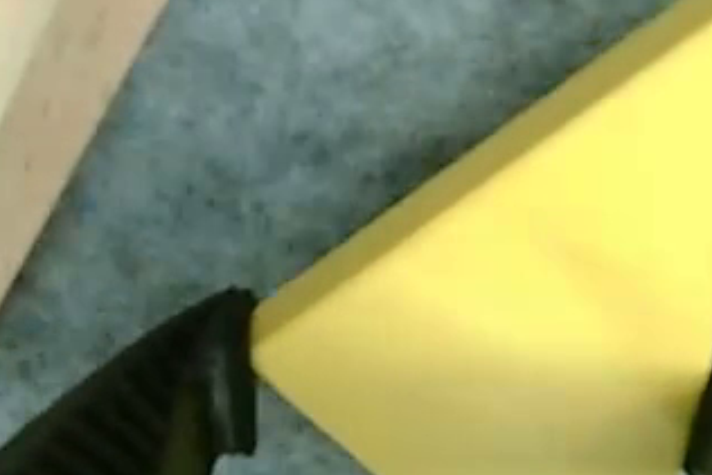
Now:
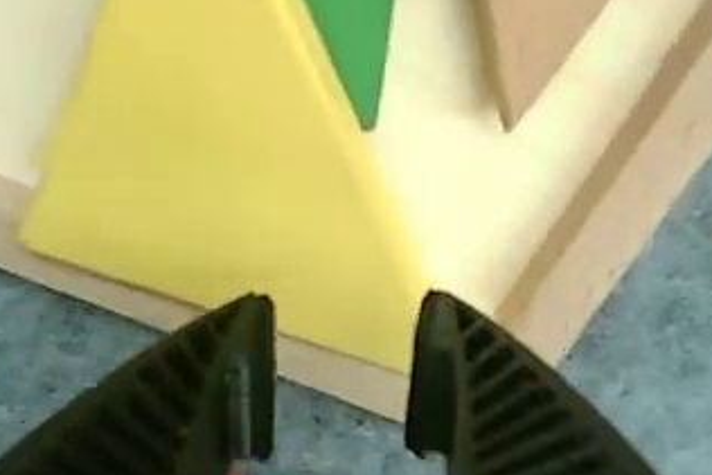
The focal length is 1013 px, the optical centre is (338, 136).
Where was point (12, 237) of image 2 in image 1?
out of view
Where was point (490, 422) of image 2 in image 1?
on the gripper
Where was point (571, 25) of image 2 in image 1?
out of view
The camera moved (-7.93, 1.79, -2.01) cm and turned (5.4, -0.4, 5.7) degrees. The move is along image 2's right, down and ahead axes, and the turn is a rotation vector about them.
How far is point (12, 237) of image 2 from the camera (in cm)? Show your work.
In image 1: out of view, so can't triangulate
Depth by eye ≈ 14.5 cm
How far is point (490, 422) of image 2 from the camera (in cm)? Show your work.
In image 1: it moves with the camera, so can't triangulate
Depth by eye ≈ 9.9 cm
